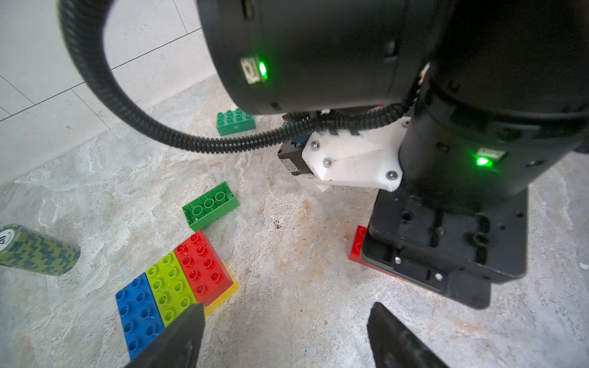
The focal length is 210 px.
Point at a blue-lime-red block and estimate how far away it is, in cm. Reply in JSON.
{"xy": [142, 323], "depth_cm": 17.8}
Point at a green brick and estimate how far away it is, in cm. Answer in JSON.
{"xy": [217, 202], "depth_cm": 26.0}
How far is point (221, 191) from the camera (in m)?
0.262
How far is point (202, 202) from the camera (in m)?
0.266
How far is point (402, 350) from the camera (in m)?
0.067
